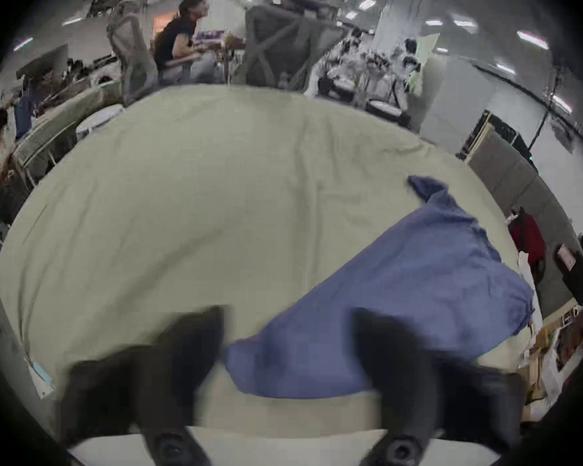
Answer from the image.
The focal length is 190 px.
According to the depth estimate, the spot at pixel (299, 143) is 39.1 cm from the camera.
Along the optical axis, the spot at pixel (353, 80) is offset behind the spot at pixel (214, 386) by 240.7 cm.
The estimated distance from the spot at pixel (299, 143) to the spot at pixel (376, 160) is 20.5 cm.
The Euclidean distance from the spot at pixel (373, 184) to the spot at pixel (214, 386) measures 40.9 cm.
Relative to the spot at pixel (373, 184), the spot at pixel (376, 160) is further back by 7.6 cm.
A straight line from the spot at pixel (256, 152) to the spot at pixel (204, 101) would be 41.8 cm long.
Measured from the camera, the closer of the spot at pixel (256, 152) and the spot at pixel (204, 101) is the spot at pixel (256, 152).
